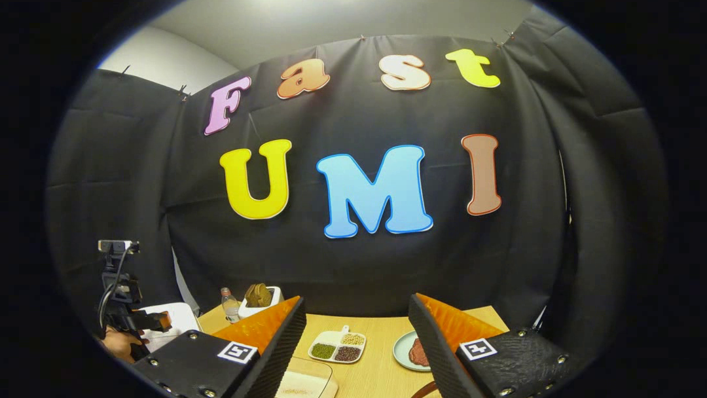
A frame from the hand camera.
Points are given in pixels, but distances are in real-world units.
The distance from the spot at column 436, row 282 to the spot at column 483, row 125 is 62.8 cm.
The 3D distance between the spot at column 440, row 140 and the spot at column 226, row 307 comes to 89.3 cm.
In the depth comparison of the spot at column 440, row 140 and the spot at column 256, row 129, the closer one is the spot at column 440, row 140.
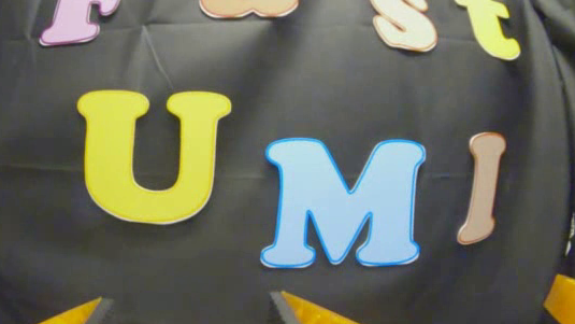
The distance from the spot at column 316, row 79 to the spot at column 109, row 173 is 45.0 cm.
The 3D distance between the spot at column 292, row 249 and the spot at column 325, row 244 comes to 6.3 cm.
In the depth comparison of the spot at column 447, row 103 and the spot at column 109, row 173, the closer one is the spot at column 109, row 173.
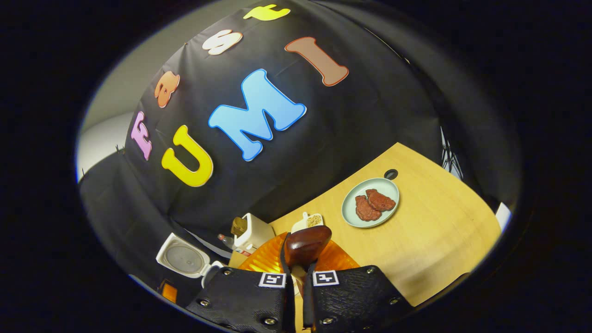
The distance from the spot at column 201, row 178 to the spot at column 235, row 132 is 32.4 cm.
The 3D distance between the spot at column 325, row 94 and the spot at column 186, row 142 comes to 65.2 cm.
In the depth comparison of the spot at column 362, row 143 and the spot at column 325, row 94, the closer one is the spot at column 325, row 94.
